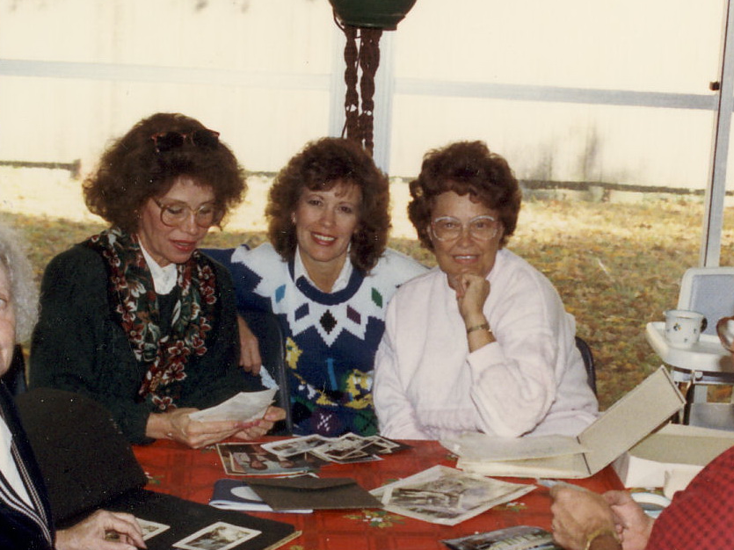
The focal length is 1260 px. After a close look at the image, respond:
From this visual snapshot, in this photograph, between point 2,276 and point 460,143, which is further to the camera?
point 460,143

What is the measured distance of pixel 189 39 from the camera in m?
5.55

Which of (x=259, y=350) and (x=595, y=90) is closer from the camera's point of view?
(x=259, y=350)

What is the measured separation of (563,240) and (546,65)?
146 centimetres

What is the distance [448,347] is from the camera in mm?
3147

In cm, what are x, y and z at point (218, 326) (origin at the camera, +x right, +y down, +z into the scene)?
(-39, 14, 334)

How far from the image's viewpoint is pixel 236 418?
2.76 metres

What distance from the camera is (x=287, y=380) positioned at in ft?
11.3

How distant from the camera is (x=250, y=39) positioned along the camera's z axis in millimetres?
5498

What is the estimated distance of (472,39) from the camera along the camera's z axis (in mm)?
5853

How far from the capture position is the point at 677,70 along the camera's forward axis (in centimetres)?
618

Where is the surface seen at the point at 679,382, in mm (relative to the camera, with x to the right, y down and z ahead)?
(819, 280, 3253)

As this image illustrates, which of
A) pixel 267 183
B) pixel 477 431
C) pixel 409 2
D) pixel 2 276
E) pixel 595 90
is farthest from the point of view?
pixel 267 183

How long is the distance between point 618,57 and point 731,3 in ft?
3.15

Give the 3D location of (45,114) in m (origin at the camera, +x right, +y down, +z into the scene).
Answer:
(-1.41, -0.70, 5.73)

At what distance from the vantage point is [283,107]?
5445 millimetres

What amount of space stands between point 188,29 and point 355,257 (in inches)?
91.5

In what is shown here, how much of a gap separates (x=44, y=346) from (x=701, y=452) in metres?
1.55

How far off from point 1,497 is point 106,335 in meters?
1.29

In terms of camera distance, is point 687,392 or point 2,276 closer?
point 2,276

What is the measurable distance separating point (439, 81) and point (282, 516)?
3130mm

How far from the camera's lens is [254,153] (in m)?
5.46

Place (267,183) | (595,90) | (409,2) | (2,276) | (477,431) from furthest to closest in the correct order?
(267,183) → (595,90) → (409,2) → (477,431) → (2,276)
